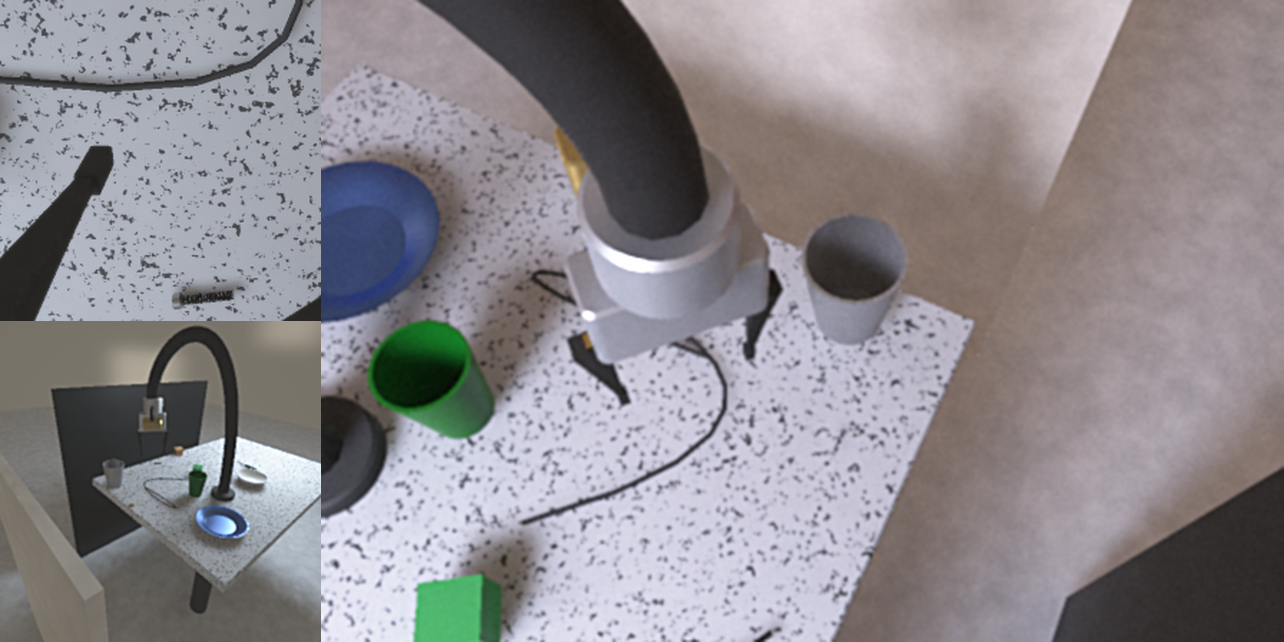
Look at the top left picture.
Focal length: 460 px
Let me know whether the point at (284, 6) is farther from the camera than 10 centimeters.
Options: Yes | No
Yes
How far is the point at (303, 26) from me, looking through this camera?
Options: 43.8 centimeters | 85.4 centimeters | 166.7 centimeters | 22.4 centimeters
22.4 centimeters
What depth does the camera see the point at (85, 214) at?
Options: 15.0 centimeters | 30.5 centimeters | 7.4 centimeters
30.5 centimeters
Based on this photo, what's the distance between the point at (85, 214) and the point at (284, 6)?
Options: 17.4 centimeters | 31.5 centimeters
17.4 centimeters
